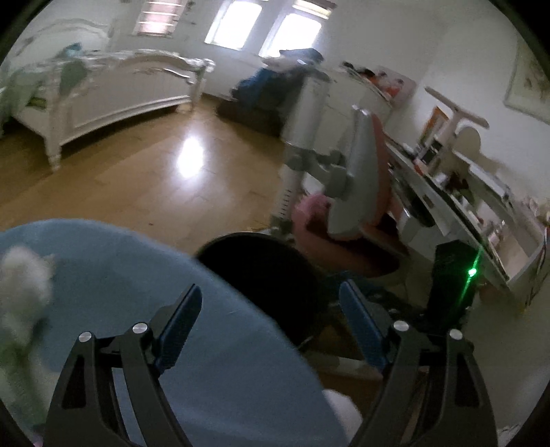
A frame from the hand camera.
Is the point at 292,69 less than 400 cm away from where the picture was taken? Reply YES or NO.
YES.

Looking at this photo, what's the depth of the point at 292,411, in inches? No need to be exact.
Approx. 6 in.

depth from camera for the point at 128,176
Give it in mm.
Approx. 1027 mm.

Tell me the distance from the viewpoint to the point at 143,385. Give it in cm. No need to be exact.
Approx. 4 cm.

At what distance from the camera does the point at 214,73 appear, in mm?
Approx. 2566 mm.

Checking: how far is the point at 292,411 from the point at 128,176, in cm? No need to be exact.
Approx. 132 cm.

